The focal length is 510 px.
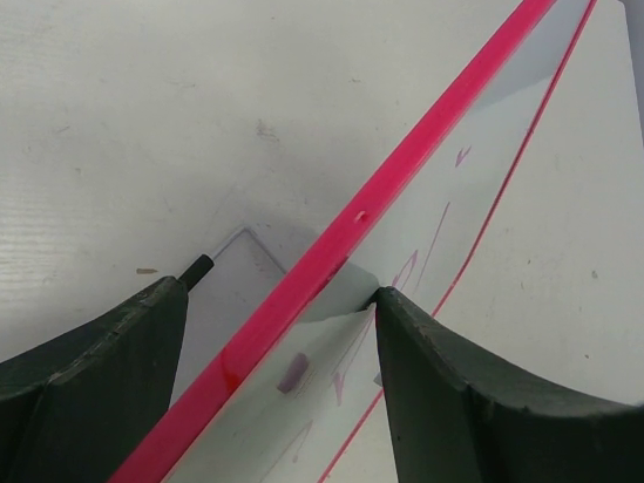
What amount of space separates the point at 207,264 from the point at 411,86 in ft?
0.838

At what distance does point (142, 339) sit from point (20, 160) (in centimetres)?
21.0

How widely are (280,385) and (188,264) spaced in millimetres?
209

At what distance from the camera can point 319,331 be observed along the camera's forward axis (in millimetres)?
119

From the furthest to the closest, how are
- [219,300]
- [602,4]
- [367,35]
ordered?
[602,4] > [367,35] > [219,300]

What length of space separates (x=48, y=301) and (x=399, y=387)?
0.225m

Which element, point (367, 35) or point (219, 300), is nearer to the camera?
point (219, 300)

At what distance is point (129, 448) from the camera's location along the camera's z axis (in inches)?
3.90

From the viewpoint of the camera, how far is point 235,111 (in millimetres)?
345

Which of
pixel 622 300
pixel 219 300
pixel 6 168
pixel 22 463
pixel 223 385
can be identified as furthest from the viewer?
pixel 622 300

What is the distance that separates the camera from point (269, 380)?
0.108 m

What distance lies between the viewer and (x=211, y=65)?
1.109 ft

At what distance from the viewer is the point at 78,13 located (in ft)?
0.949

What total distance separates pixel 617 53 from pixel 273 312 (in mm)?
803

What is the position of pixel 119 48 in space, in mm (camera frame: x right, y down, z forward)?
(-124, -118, 301)

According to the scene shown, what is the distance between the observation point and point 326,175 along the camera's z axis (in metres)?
0.386

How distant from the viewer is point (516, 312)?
1.680 ft

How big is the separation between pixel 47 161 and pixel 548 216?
19.55 inches

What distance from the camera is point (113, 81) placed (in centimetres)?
29.7

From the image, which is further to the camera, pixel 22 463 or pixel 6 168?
pixel 6 168

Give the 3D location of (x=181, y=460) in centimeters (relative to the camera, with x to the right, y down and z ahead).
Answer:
(-2.3, 3.6, 8.2)

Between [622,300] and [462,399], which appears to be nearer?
[462,399]

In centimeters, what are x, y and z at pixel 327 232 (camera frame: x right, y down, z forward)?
(0.1, -0.2, 9.7)
